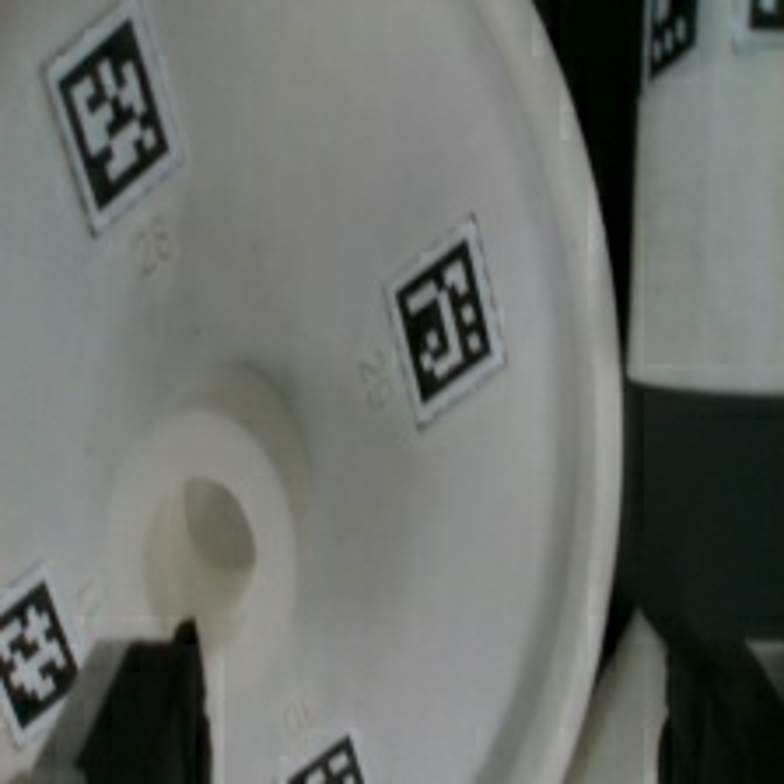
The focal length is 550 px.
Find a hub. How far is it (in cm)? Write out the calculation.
Position in the image: (211, 533)
Opposite edges: (114, 514), (292, 531)
Size in pixels = sqrt((292 - 114)^2 + (531 - 514)^2) = 179 px
Real size ≈ 4.6 cm
Depth = focal length * real size / size in pixels = 550 * 4.6 / 179 = 14.1 cm
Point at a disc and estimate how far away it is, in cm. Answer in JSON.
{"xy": [334, 211], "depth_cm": 13.4}
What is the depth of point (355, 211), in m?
0.14
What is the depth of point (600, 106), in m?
0.14
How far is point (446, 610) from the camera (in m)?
0.15
